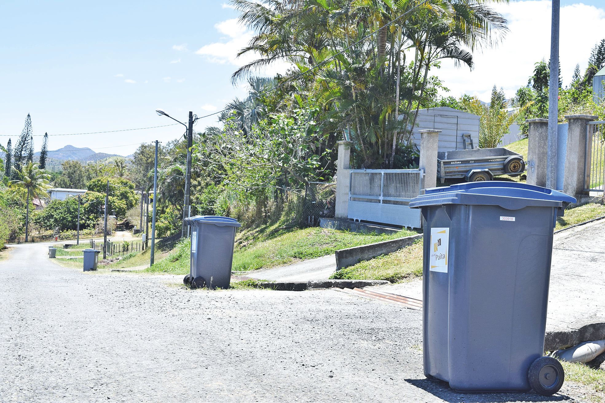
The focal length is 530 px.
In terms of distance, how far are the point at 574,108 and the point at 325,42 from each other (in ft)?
35.8

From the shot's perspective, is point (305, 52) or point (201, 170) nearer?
point (305, 52)

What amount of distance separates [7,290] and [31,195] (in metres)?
77.9

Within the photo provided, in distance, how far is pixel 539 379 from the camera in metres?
4.08

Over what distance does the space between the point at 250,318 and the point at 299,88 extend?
68.3 ft

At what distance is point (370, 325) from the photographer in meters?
6.53

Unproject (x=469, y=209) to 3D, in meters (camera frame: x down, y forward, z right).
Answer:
(0.06, 4.14, 1.30)

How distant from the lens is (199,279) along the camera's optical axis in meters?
10.6

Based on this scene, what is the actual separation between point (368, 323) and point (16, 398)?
413cm

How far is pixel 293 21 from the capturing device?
21.2 m

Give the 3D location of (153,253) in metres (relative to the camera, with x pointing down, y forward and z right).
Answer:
(2.92, 30.06, -8.38)

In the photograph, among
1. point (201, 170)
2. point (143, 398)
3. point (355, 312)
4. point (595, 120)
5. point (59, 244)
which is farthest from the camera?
point (59, 244)

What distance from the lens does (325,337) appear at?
582 centimetres

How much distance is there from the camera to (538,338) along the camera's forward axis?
13.9 feet

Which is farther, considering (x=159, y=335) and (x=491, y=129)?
(x=491, y=129)

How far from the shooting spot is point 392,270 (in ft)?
35.7

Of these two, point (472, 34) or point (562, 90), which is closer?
point (472, 34)

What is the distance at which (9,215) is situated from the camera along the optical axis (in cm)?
6512

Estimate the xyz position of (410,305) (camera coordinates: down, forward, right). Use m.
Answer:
(1.54, 7.89, 1.59)

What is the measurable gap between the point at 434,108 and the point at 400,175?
28.2 feet

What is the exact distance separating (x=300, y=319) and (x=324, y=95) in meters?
13.3

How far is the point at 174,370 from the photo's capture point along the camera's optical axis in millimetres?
4422

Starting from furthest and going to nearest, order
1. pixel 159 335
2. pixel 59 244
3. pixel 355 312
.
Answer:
1. pixel 59 244
2. pixel 355 312
3. pixel 159 335
